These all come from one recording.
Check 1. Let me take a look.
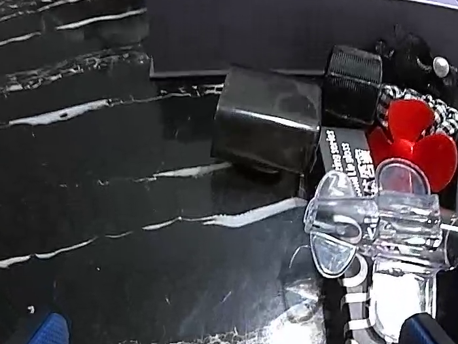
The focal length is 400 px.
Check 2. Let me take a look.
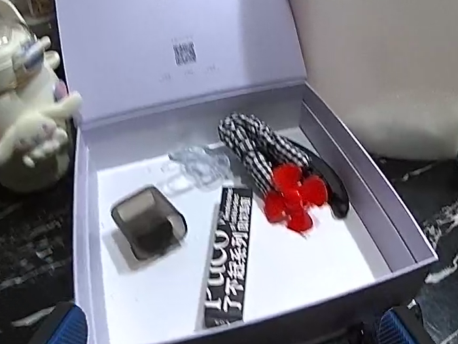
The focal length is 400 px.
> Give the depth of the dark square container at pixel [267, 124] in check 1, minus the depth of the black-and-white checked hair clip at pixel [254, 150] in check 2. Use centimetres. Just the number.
-18.3
